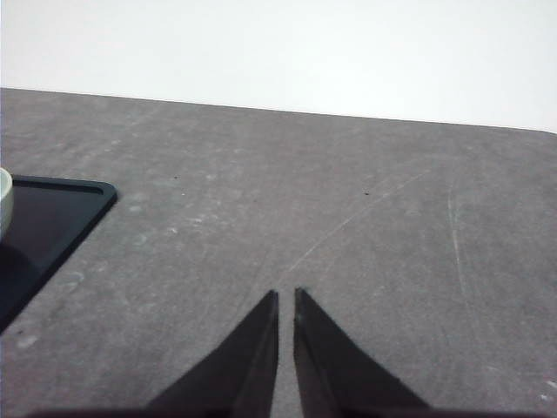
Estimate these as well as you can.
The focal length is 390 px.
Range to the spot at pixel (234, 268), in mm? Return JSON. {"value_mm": 334}
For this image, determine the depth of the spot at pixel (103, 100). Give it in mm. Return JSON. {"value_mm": 702}
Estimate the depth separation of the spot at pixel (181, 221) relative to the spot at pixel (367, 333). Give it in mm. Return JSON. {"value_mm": 108}
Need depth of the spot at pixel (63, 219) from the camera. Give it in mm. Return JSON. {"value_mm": 371}
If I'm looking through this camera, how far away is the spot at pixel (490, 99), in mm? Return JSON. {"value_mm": 676}
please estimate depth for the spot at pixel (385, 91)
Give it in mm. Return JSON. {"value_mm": 681}
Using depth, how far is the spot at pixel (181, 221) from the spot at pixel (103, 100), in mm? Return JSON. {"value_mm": 435}
